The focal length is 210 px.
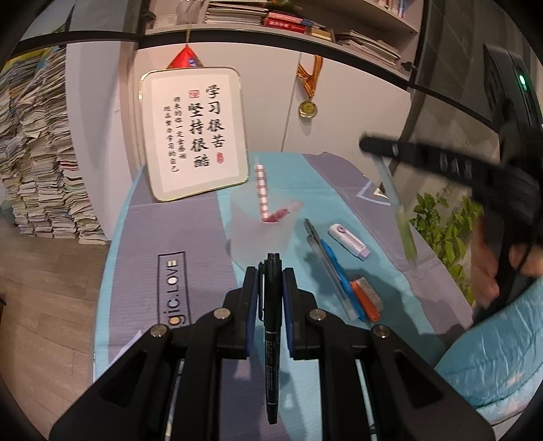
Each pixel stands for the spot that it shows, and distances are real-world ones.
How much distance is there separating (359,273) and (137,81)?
0.760 meters

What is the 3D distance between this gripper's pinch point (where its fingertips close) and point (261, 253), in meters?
0.102

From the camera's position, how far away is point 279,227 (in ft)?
0.686

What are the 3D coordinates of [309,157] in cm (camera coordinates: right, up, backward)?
(10.5, 18.3, -56.8)

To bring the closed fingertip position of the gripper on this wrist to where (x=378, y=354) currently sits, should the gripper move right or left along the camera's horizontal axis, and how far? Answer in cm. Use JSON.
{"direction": "right", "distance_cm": 3.7}

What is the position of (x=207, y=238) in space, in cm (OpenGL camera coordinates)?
(-9.5, -2.5, -29.2)

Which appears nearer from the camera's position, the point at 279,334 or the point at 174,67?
the point at 279,334

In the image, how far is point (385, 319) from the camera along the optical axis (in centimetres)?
22.7

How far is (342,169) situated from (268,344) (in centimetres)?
53.1

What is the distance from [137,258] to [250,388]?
21.7cm

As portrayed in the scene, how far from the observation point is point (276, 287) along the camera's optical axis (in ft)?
0.373

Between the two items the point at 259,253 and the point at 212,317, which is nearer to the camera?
the point at 212,317

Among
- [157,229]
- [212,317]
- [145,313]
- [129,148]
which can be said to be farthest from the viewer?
[129,148]

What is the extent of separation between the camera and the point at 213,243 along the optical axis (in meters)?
0.287

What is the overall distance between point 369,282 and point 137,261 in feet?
1.081

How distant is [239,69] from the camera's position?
0.498 m

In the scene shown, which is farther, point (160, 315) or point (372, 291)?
point (372, 291)

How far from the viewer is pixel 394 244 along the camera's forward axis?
347mm

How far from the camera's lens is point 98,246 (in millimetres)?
780

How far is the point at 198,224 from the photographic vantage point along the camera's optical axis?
31.0 cm

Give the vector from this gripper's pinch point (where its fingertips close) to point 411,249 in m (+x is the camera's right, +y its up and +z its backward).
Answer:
(0.118, 0.011, -0.017)

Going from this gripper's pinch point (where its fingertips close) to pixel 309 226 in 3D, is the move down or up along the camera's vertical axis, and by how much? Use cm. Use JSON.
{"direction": "up", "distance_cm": 2.6}

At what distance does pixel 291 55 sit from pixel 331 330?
2.295 ft

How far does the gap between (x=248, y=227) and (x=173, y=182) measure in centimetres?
20.6

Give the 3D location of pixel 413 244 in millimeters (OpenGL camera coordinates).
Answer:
(120, -20, -148)

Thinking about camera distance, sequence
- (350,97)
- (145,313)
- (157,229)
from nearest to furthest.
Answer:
(145,313), (157,229), (350,97)

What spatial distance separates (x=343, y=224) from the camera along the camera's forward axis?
0.364 m
